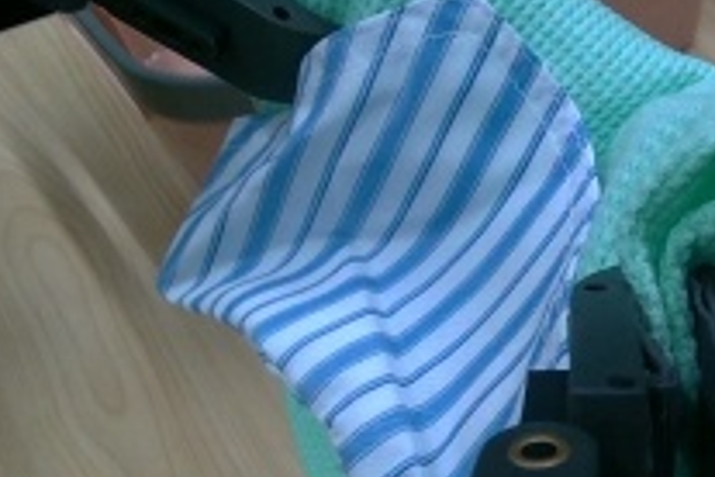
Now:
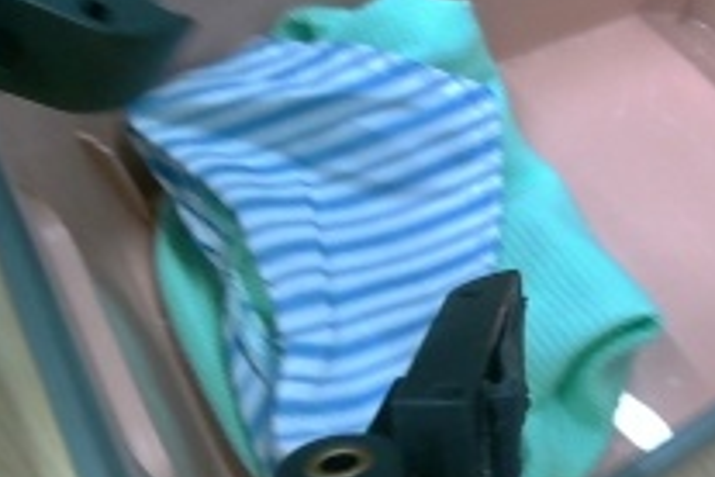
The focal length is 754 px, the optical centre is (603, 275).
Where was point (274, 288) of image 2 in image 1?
hidden
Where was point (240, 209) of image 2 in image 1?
hidden
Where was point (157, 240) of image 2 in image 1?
hidden
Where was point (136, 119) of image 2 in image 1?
out of view
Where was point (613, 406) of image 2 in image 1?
hidden
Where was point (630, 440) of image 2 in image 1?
hidden
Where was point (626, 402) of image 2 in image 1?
hidden
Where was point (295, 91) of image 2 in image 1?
out of view
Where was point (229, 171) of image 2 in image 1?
hidden
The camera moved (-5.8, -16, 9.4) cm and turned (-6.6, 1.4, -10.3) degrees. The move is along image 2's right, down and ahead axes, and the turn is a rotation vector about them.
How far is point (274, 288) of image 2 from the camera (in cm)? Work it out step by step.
Match in image 1: hidden, so can't triangulate
Estimated depth ≈ 20.6 cm
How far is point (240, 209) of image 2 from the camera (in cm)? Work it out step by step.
Match in image 1: hidden, so can't triangulate
Estimated depth ≈ 21.1 cm
